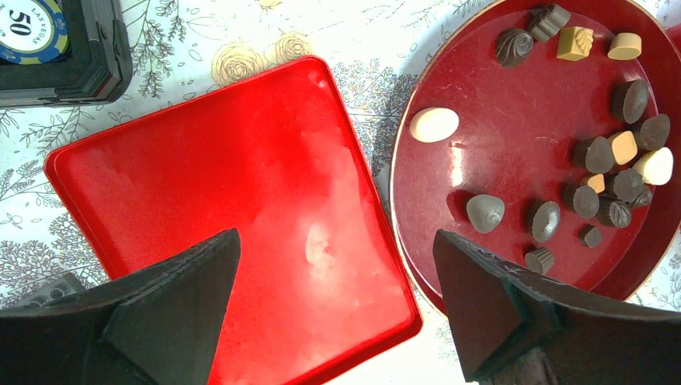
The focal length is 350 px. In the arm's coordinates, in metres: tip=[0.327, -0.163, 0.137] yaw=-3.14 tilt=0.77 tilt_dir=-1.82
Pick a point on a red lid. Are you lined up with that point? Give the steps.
Red lid: pixel (242, 160)
Where the gripper would land if it went straight down: (302, 199)
Gap right in the image ≈ -0.044 m
Gap up in the image ≈ 0.031 m
Image right, in the arm's axes = (cos(yaw), sin(yaw)) = (cos(-3.14), sin(-3.14)) = (-1.000, -0.002)
Image up, in the arm's axes = (-sin(yaw), cos(yaw)) = (0.002, -1.000)
Move = gap right · image right + gap up · image up = -0.044 · (-1.000, -0.002) + 0.031 · (0.002, -1.000) = (0.044, -0.031) m
Goal = tip + move = (0.327, -0.163) + (0.044, -0.031) = (0.371, -0.194) m
Length of the move = √(0.044² + (-0.031)²) = 0.054 m
Lined up (within 0.02 m)? 0.054 ≥ 0.02, so no
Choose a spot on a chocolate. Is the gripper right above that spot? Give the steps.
Chocolate: pixel (630, 98)
Where the gripper would land if it went straight down: (302, 199)
Gap right in the image ≈ 0.283 m
Gap up in the image ≈ 0.084 m
Image right, in the arm's axes = (cos(yaw), sin(yaw)) = (cos(-3.14), sin(-3.14)) = (-1.000, -0.002)
Image up, in the arm's axes = (-sin(yaw), cos(yaw)) = (0.002, -1.000)
Move = gap right · image right + gap up · image up = 0.283 · (-1.000, -0.002) + 0.084 · (0.002, -1.000) = (-0.283, -0.085) m
Goal = tip + move = (0.327, -0.163) + (-0.283, -0.085) = (0.044, -0.248) m
Length of the move = √((-0.283)² + (-0.085)²) = 0.295 m
Lined up (within 0.02 m)? 0.295 ≥ 0.02, so no
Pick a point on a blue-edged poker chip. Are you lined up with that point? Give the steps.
Blue-edged poker chip: pixel (34, 36)
Where the gripper would land if it went straight down: (302, 199)
Gap right in the image ≈ -0.143 m
Gap up in the image ≈ 0.096 m
Image right, in the arm's axes = (cos(yaw), sin(yaw)) = (cos(-3.14), sin(-3.14)) = (-1.000, -0.002)
Image up, in the arm's axes = (-sin(yaw), cos(yaw)) = (0.002, -1.000)
Move = gap right · image right + gap up · image up = -0.143 · (-1.000, -0.002) + 0.096 · (0.002, -1.000) = (0.143, -0.096) m
Goal = tip + move = (0.327, -0.163) + (0.143, -0.096) = (0.470, -0.259) m
Length of the move = √(0.143² + (-0.096)²) = 0.172 m
Lined up (within 0.02 m)? 0.172 ≥ 0.02, so no
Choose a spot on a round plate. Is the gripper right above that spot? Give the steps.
Round plate: pixel (532, 107)
Where the gripper would land if it went straight down: (302, 199)
Gap right in the image ≈ 0.199 m
Gap up in the image ≈ 0.075 m
Image right, in the arm's axes = (cos(yaw), sin(yaw)) = (cos(-3.14), sin(-3.14)) = (-1.000, -0.002)
Image up, in the arm's axes = (-sin(yaw), cos(yaw)) = (0.002, -1.000)
Move = gap right · image right + gap up · image up = 0.199 · (-1.000, -0.002) + 0.075 · (0.002, -1.000) = (-0.199, -0.075) m
Goal = tip + move = (0.327, -0.163) + (-0.199, -0.075) = (0.128, -0.238) m
Length of the move = √((-0.199)² + (-0.075)²) = 0.213 m
Lined up (within 0.02 m)? 0.213 ≥ 0.02, so no
